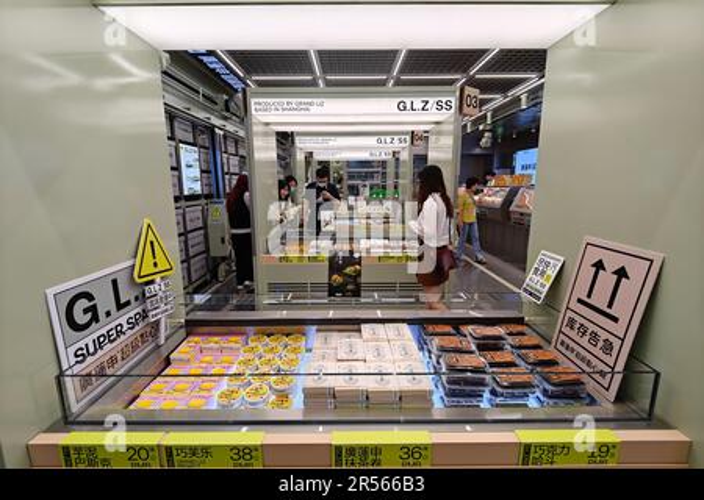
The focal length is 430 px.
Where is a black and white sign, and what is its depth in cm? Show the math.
Position in the image: (354, 105)
Edges: (252, 107), (454, 105)
Size in the image = √((454 − 252)² + (107 − 105)²) = 202 px
True size ≈ 169.9 cm
Distance from the camera = focal length × true size / size in the image = 430 × 169.9 / 202 = 361.7 cm
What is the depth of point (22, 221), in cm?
132.2
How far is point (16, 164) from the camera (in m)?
1.299
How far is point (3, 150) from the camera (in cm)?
126.7
